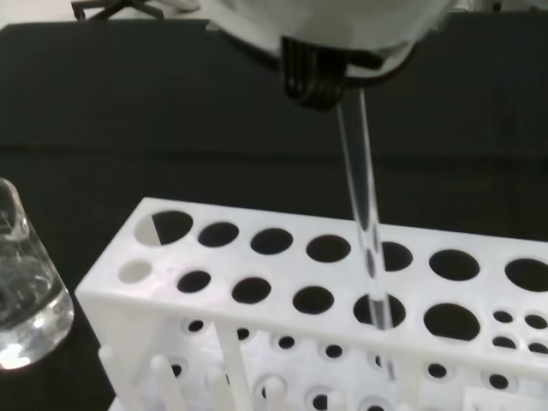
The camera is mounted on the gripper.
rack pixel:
274,295
